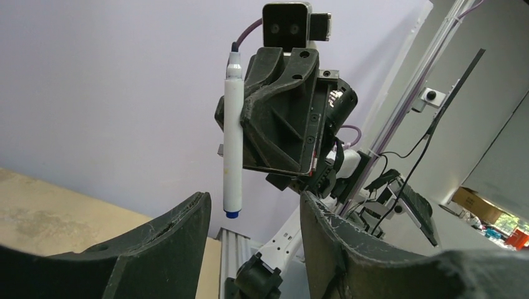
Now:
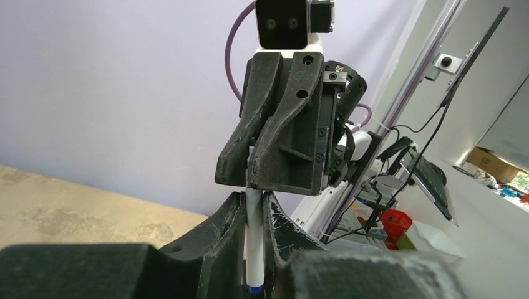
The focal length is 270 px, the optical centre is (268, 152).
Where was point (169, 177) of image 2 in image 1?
[159, 188]
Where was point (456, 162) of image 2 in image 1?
[442, 201]
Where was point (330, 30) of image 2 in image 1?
[326, 39]
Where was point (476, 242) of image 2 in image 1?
hidden
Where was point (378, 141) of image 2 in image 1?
[366, 161]
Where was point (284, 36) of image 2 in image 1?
[286, 39]
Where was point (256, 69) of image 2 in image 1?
[259, 59]
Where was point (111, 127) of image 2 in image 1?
[106, 133]
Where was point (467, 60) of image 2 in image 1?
[450, 94]
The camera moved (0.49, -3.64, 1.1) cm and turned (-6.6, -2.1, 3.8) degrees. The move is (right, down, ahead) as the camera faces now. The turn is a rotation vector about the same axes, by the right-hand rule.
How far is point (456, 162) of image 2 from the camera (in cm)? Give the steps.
In image 1: (442, 201)
Lens distortion: small
Without the rotation = (442, 201) rotated by (6.6, 2.1, -3.8) degrees = (456, 158)
Disparity in y = 158 − 162 = -4 px, too small to triangulate
Depth by eye ≈ 292.9 cm
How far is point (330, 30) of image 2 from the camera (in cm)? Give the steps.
In image 1: (326, 39)
Lens distortion: small
Without the rotation = (326, 39) rotated by (6.6, 2.1, -3.8) degrees = (331, -5)
Disparity in y = -5 − 30 = -35 px
Pixels from centre = -5 − 152 = -157 px
Depth = (focal length × move down − pixels from centre × move ahead) / disparity = (270 × (-3.64) − (-157) × 1.1) / (-35) = (-982.8 − (-172.7)) / (-35) = -810.1 / (-35) = 23.1 cm
